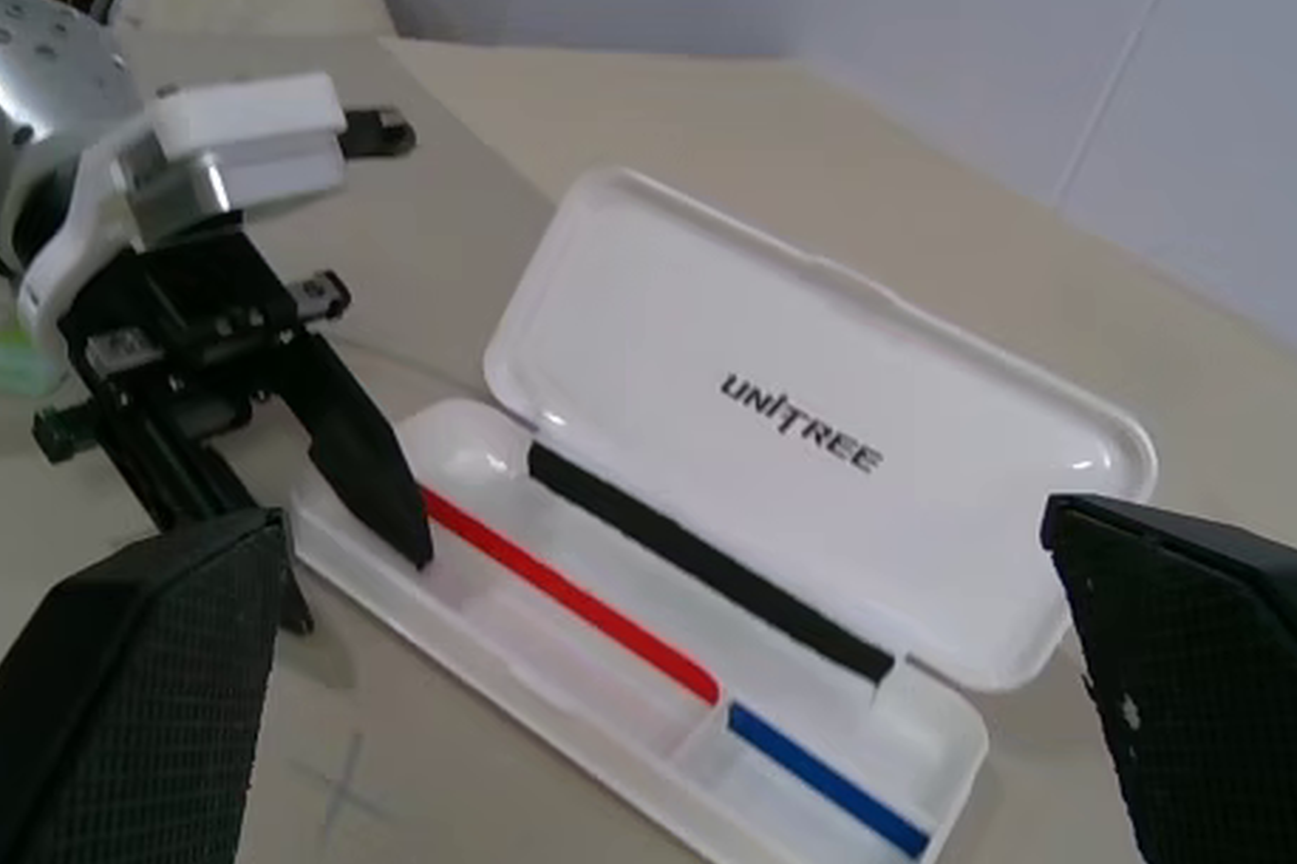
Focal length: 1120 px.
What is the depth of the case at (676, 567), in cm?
31.3
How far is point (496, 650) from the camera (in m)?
0.290
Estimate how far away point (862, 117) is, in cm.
80.4
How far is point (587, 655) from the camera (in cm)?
30.9
